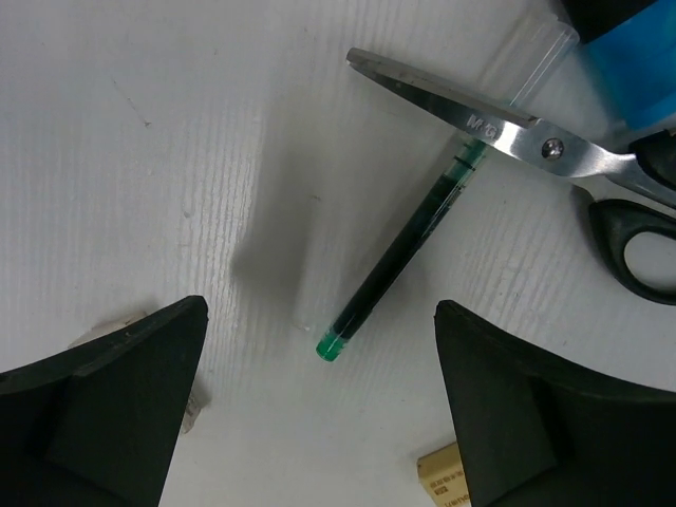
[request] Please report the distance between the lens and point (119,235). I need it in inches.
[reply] 6.4 inches
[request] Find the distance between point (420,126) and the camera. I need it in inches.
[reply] 5.6 inches
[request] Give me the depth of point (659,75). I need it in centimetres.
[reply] 12.0 centimetres
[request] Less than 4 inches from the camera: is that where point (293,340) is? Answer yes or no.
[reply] no
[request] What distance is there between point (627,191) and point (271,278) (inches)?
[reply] 5.1 inches
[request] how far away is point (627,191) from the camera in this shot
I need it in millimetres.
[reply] 137 millimetres
